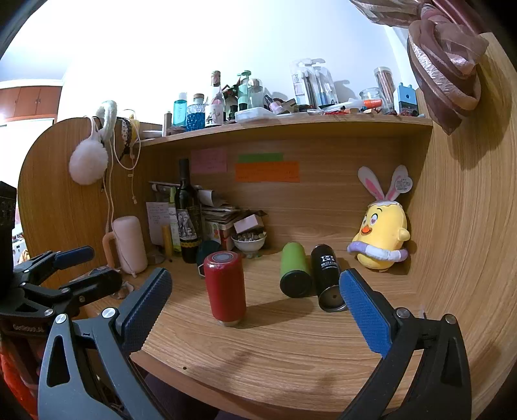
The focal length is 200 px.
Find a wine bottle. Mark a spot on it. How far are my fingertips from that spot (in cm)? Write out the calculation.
Where the fingertips would meet: at (256, 269), depth ≈ 12.9 cm
Wine bottle: at (187, 202), depth ≈ 51.9 cm
Ahead = object depth - fingertip depth = 51.9 - 12.9 = 39.0 cm
Right of the fingertips ≈ -18.3 cm
Down from the fingertips ≈ -6.9 cm
Straight-line distance = √(ahead² + right² + down²) = √(39.0² + (-18.3)² + (-6.9)²) = 43.6 cm
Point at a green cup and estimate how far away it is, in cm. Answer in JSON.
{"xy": [295, 274], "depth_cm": 37.2}
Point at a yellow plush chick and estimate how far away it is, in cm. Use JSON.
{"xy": [385, 223], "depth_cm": 39.8}
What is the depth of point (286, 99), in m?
0.553
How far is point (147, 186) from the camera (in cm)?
60.0
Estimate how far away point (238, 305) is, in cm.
29.6
